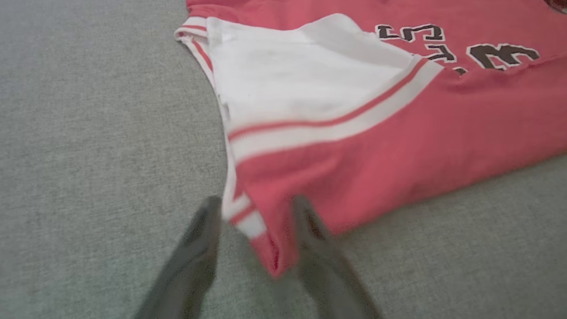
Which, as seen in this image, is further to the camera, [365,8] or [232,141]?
[365,8]

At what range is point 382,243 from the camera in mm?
136

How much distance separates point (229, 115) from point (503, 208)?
0.15 m

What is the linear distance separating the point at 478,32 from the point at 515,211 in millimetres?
193

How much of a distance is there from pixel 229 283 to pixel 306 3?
23.5 centimetres

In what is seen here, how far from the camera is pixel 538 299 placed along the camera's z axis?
0.14 metres

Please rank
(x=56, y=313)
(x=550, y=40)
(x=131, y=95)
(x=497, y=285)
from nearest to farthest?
1. (x=56, y=313)
2. (x=497, y=285)
3. (x=131, y=95)
4. (x=550, y=40)

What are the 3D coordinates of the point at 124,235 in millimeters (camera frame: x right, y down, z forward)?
(-66, 32, 113)

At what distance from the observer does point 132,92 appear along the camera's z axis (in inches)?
6.40

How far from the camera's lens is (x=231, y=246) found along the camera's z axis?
12.0 cm

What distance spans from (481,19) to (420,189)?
0.24 metres

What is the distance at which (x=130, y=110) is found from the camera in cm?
15.3

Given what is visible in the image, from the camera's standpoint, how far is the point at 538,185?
0.585ft

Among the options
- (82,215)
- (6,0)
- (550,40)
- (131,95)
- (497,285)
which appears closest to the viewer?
(82,215)

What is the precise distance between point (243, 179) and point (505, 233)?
137mm

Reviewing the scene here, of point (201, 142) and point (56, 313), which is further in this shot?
point (201, 142)

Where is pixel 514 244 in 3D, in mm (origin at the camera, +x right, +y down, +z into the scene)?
(117, 43, 152)

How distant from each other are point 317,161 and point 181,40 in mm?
132

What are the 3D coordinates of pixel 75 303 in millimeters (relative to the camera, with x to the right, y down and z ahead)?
(-76, 53, 95)

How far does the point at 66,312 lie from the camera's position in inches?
3.66

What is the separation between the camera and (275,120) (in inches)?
5.94

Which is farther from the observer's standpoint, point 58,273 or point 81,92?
point 81,92

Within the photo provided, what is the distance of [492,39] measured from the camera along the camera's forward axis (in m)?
0.28
